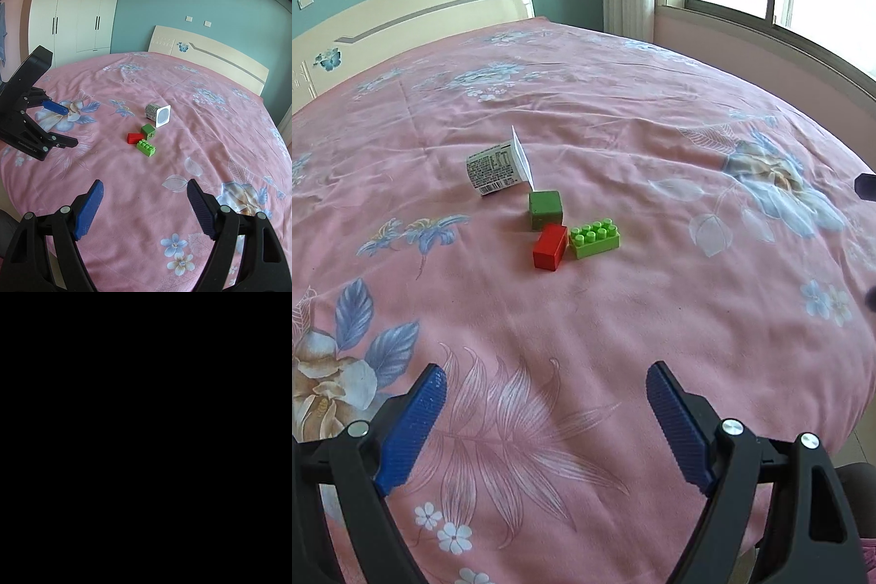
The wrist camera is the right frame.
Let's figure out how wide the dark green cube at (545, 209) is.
0.031 m
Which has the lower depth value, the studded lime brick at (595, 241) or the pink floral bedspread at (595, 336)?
the pink floral bedspread
